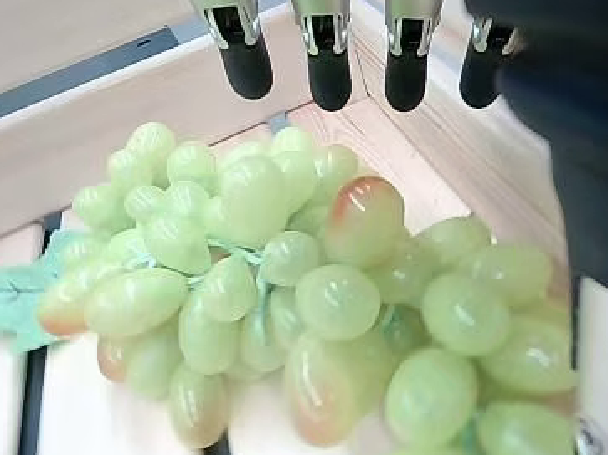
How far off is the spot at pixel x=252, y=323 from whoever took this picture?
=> Somewhere near 16.4 centimetres.
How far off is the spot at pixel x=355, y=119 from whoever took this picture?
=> Somewhere near 28.4 centimetres.
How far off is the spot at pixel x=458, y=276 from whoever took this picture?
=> Somewhere near 13.4 centimetres.
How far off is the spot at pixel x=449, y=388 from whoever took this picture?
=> Somewhere near 11.9 centimetres.
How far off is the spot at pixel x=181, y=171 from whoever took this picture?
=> Somewhere near 20.9 centimetres.
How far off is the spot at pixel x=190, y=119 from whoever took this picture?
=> Somewhere near 31.0 centimetres.
